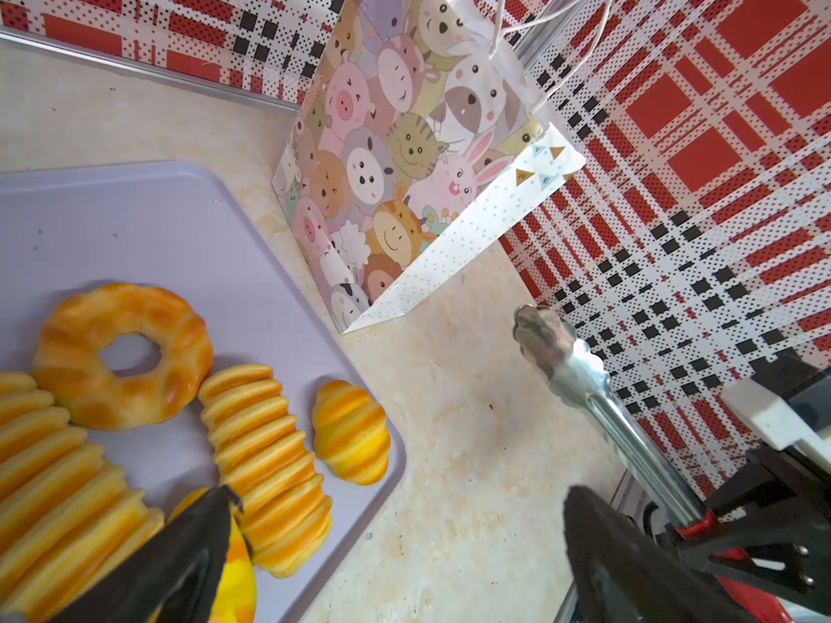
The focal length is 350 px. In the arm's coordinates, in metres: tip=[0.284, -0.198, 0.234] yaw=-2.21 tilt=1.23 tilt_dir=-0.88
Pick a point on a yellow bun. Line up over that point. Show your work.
Yellow bun: pixel (111, 403)
Going straight down, the gripper lands at: (225, 572)
Error right in the image ≈ -0.092 m
Error up in the image ≈ 0.081 m
Image right, in the arm's axes = (cos(yaw), sin(yaw)) = (cos(-2.21), sin(-2.21)) = (-0.597, -0.803)
Image up, in the arm's axes = (-sin(yaw), cos(yaw)) = (0.803, -0.597)
Move = error right · image right + error up · image up = -0.092 · (-0.597, -0.803) + 0.081 · (0.803, -0.597) = (0.120, 0.026) m
Goal = tip + move = (0.284, -0.198) + (0.120, 0.026) = (0.404, -0.172) m
Length of the move = √(0.120² + 0.026²) = 0.123 m
Lined up before the move (within 0.02 m)? 0.123 ≥ 0.02, so no
